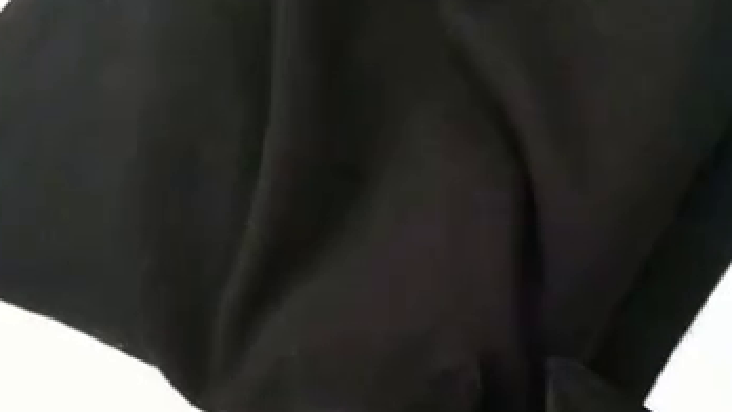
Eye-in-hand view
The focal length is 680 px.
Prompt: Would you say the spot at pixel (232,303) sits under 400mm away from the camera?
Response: yes

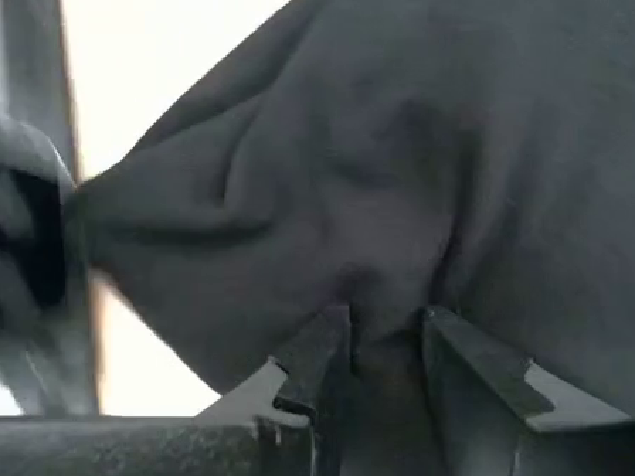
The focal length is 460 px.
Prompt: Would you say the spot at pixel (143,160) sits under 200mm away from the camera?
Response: yes

